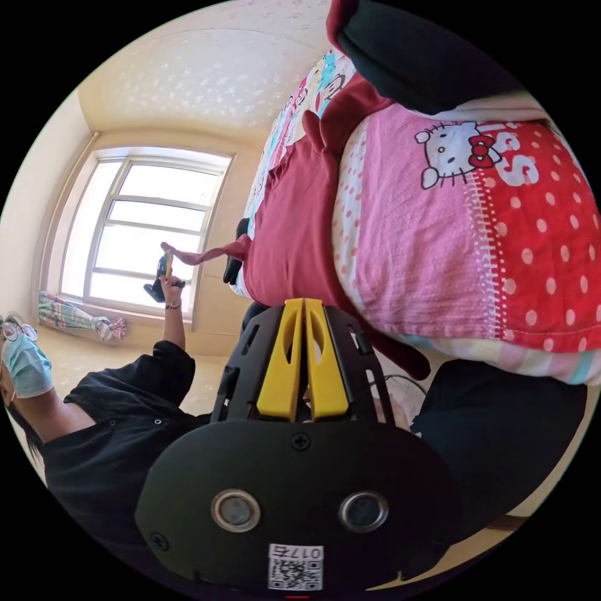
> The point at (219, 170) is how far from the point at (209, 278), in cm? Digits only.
142.9
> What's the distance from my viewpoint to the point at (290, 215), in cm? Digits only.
38.1
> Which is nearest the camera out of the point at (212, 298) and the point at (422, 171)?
point at (422, 171)
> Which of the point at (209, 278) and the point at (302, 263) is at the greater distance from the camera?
point at (209, 278)
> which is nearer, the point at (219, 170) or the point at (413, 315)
point at (413, 315)
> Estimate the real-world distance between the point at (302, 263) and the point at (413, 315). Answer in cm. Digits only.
19.9
